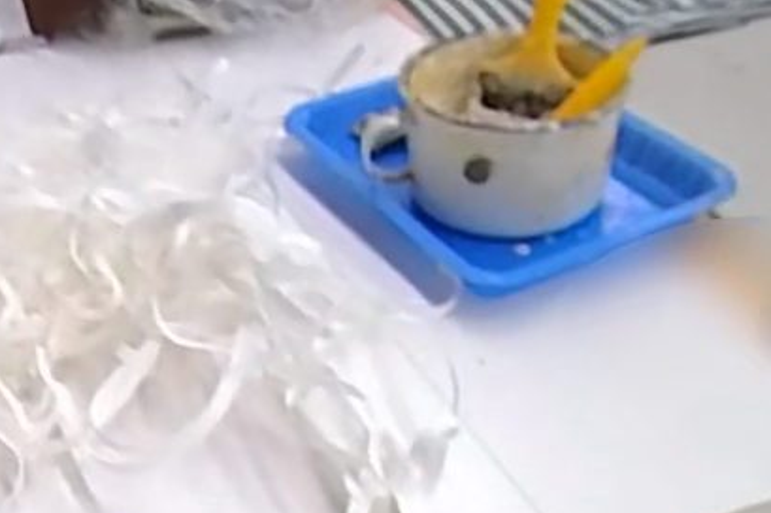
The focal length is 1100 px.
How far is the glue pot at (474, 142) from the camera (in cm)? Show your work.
Edges: (358, 135), (616, 135)
Physical size ≈ 16.8 cm
Size in pixels = 616 − 358 = 258 px
Depth = focal length × physical size ÷ size in pixels = 1100 × 16.8 ÷ 258 = 71.6 cm
